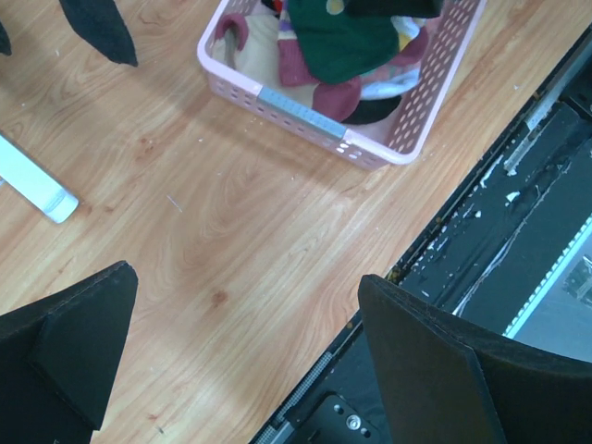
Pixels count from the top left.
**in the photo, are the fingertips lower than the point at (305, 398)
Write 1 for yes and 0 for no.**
0.

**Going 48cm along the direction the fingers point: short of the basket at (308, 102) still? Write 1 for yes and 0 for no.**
0

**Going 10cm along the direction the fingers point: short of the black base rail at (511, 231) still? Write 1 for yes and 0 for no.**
1

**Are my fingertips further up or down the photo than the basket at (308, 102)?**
Down.

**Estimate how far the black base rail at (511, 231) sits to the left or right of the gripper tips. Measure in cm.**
28.5cm to the right.

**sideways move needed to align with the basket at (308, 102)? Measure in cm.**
5.7cm to the right.

